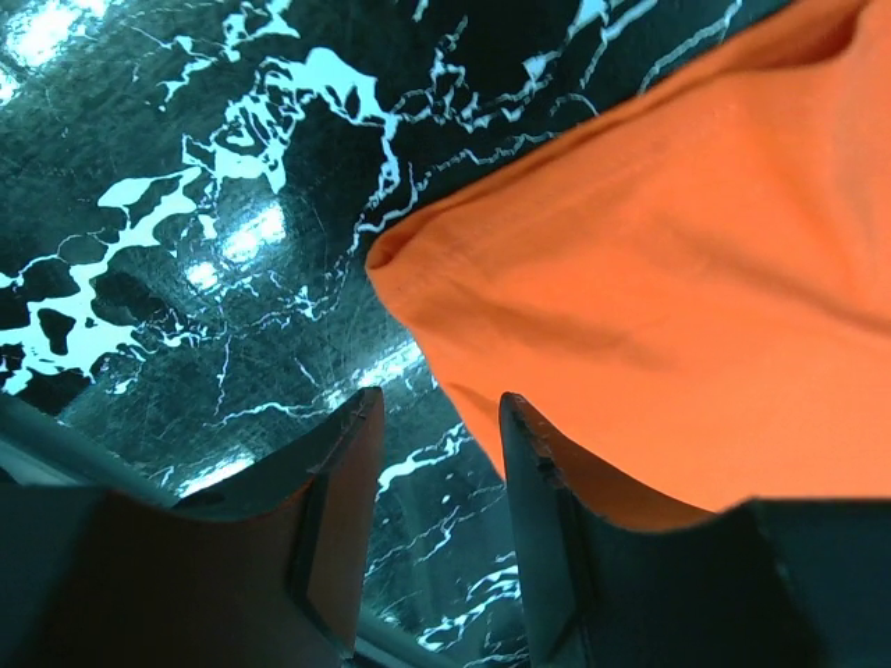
| the orange cloth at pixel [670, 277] forward distance from tips along the approach axis | 6 cm |
| the orange cloth sideways correction | right 8 cm |
